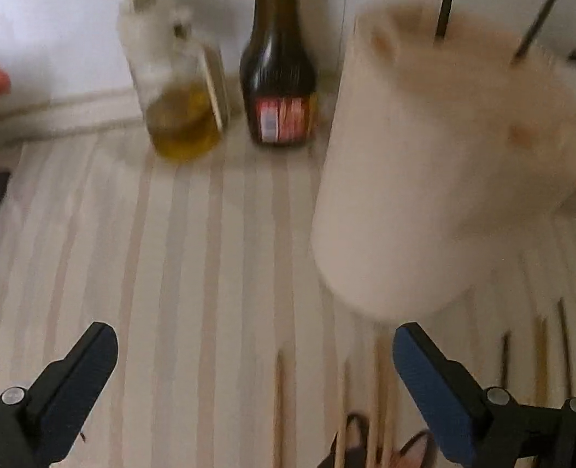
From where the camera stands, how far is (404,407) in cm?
23.7

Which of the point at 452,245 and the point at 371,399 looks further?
the point at 371,399

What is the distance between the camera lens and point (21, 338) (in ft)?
0.788

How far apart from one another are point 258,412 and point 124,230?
0.209 metres

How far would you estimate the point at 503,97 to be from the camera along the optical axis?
121 millimetres

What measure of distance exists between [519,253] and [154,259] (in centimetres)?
37.4

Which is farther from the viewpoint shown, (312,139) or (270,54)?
(312,139)

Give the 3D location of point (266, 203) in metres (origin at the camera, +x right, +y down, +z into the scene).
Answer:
(-0.020, -0.029, 0.318)

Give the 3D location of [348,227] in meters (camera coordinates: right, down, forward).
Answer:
(0.036, -0.004, 0.198)

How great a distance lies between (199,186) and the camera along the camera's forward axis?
32.4 centimetres

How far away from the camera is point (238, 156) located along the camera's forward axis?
34.3 cm

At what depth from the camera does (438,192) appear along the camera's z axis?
12.7cm

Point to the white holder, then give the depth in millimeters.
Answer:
(431, 179), 124 millimeters

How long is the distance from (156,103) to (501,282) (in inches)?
14.82

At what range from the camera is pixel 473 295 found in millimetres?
280

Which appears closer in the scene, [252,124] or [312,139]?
[252,124]

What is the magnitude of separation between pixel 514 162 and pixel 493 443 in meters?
0.095

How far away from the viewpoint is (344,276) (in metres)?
0.242
